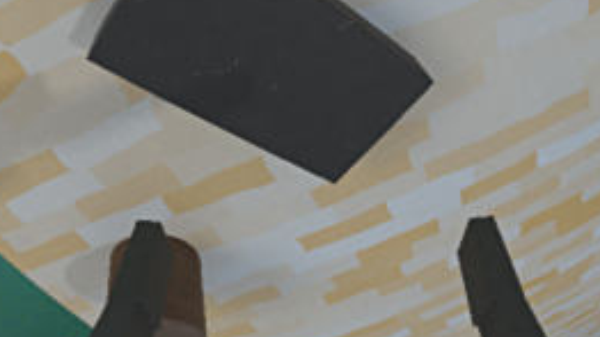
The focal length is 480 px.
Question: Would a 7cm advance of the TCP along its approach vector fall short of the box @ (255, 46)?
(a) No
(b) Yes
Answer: b

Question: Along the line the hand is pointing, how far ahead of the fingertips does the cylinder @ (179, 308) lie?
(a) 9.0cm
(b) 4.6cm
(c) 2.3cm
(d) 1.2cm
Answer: b

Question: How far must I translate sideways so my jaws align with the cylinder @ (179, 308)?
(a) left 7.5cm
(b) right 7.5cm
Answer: a

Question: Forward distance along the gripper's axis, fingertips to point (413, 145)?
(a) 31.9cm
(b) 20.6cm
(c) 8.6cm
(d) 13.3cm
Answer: d

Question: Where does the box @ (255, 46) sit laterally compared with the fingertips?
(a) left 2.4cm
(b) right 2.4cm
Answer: a

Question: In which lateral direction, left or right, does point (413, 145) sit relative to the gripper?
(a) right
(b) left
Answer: a

